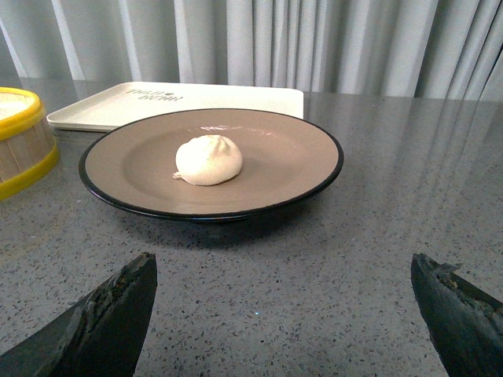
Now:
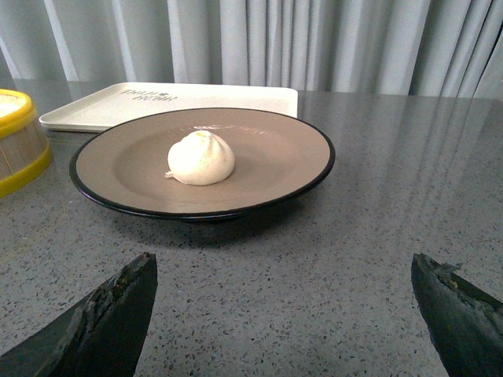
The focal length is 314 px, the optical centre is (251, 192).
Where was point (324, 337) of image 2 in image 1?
[334, 340]
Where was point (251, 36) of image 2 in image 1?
[257, 37]
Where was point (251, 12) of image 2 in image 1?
[257, 13]
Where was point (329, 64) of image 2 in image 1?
[335, 66]
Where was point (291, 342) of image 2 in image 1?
[300, 345]
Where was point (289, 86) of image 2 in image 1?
[295, 86]
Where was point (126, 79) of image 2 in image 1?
[132, 79]
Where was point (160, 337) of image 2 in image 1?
[170, 338]
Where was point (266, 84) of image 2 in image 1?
[271, 85]
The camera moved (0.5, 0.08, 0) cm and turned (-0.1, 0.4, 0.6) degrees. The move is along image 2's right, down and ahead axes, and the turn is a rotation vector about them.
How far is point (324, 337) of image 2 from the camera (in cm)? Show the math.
Match in image 1: (334, 340)
Lens distortion: small
Without the rotation = (334, 340) rotated by (0.1, -0.4, -0.6) degrees = (333, 338)
Parallax in x = 333 − 324 = 9 px, too small to triangulate
Estimated depth ≈ 16.9 cm
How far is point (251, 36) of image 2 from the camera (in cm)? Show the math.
Match in image 1: (257, 37)
Lens distortion: small
Without the rotation = (257, 37) rotated by (0.1, -0.4, -0.6) degrees = (253, 36)
Parallax in x = 253 − 251 = 2 px, too small to triangulate
Estimated depth ≈ 63.2 cm
